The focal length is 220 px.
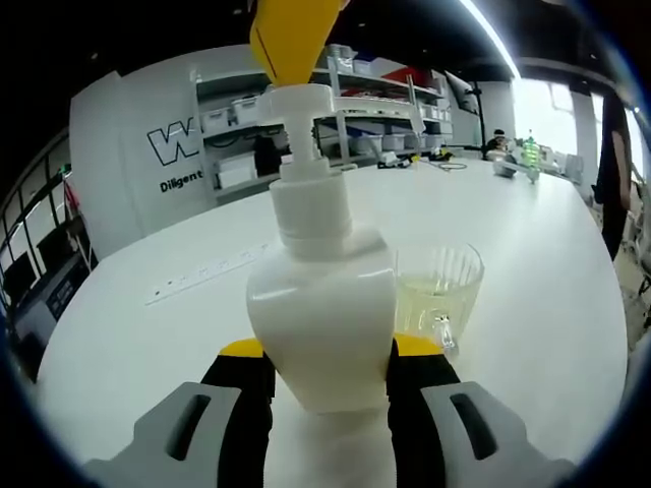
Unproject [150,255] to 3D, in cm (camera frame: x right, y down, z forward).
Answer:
(-53.2, 3.2, 47.2)

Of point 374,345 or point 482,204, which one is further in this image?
point 482,204

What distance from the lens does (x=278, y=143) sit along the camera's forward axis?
2455 millimetres

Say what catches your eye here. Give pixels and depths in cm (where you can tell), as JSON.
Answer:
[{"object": "tabletop", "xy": [529, 305]}, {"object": "white pump bottle", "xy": [321, 315], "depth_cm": 7.1}, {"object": "glass cup", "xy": [436, 289]}]

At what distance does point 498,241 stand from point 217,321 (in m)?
0.434

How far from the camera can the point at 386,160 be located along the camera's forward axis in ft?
3.563

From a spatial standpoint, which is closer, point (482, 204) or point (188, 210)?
point (482, 204)

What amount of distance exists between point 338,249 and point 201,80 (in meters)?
2.172

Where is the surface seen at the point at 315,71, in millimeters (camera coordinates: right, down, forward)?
(-154, -1844, 1752)

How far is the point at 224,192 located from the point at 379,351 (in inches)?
82.05

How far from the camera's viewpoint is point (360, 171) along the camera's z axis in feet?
3.538

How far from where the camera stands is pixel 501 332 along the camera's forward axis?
0.468 ft

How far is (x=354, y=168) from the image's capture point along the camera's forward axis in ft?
6.255

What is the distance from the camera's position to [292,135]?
0.066 m

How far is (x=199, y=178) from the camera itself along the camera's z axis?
2.096m

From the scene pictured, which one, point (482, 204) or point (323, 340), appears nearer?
point (323, 340)

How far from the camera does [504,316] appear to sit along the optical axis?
158mm

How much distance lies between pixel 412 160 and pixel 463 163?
1.384ft
